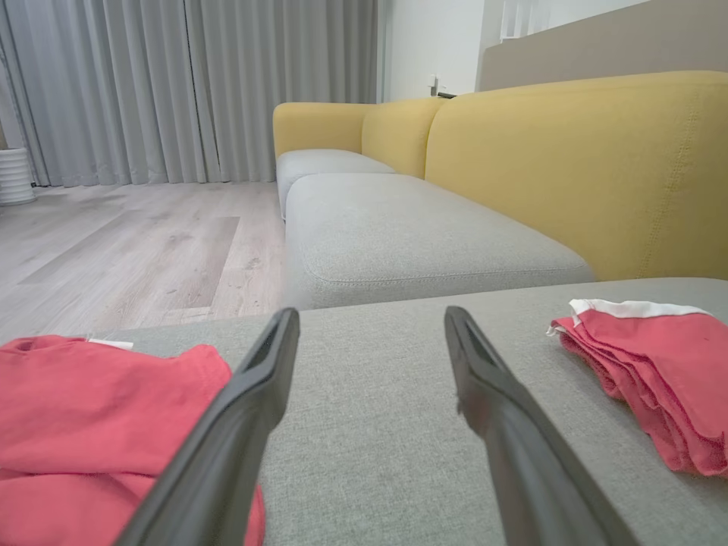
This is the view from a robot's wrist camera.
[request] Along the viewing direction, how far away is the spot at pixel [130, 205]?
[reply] ~250.0 cm
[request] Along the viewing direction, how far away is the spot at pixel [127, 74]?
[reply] ~298.1 cm
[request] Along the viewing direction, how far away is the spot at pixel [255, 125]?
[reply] ~332.3 cm
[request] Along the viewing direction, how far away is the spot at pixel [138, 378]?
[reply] ~22.1 cm
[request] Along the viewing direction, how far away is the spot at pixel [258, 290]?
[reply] ~132.1 cm
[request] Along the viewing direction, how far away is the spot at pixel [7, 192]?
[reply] ~239.4 cm
